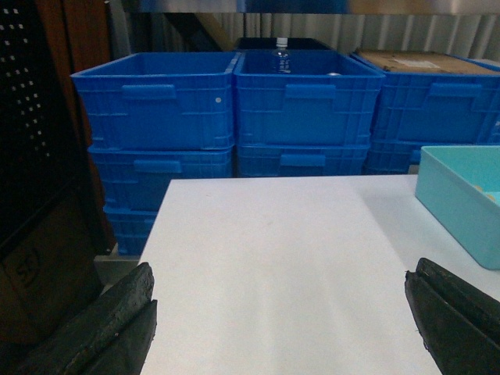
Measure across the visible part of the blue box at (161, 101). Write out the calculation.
Physical size ≈ 29.9 cm
Endpoints: (83, 101), (232, 101)
Size in the image = 232 − 83 = 149 px
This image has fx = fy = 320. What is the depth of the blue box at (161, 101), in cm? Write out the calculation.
Depth = focal length × physical size ÷ size in the image = 320 × 29.9 ÷ 149 = 64.2 cm
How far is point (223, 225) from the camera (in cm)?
54.6
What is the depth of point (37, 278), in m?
0.991
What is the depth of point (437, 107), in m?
0.710
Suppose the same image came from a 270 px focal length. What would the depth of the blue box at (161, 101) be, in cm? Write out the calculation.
Depth = focal length × physical size ÷ size in the image = 270 × 29.9 ÷ 149 = 54.2 cm
